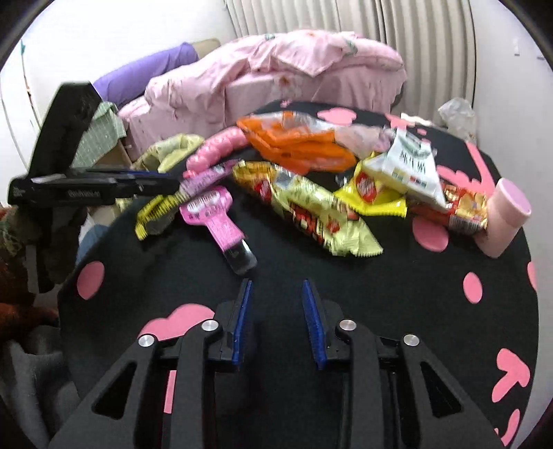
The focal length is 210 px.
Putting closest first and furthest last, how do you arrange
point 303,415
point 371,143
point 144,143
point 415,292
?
point 303,415
point 415,292
point 371,143
point 144,143

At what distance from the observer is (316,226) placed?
160 millimetres

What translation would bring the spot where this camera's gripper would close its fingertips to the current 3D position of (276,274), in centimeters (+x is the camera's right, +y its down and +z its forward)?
(-0.2, -0.5, 2.9)

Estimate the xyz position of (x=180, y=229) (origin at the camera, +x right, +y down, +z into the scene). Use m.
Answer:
(-0.097, -0.003, 0.201)

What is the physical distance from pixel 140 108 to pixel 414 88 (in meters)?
2.327

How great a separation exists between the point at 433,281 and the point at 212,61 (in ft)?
2.695

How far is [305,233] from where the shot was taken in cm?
17.9

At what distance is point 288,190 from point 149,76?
2.193m

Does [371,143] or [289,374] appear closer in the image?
[289,374]

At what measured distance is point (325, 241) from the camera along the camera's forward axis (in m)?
0.154

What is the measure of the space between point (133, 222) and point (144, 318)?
132mm

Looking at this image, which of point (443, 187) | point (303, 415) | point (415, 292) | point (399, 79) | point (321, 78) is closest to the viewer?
point (303, 415)

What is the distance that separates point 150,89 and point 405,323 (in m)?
1.203

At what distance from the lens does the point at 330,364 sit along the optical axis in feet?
0.208

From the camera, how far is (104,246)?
200 millimetres

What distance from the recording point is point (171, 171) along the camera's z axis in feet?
0.914

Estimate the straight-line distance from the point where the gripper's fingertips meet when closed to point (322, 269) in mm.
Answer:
43

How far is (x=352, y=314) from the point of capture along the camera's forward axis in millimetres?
131

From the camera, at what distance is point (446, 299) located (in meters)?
0.122

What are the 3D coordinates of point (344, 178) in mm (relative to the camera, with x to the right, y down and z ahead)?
(62, -49, 186)

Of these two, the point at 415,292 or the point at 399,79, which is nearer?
the point at 415,292

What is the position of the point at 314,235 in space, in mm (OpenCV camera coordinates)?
(29, 2, 160)

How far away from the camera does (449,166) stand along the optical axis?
229mm

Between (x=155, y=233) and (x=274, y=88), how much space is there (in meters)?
0.497

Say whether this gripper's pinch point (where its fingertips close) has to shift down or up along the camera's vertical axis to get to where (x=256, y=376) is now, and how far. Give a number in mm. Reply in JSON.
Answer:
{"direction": "down", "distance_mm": 53}

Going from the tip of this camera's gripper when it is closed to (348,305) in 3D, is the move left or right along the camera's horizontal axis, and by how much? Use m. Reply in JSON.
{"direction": "right", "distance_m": 0.048}
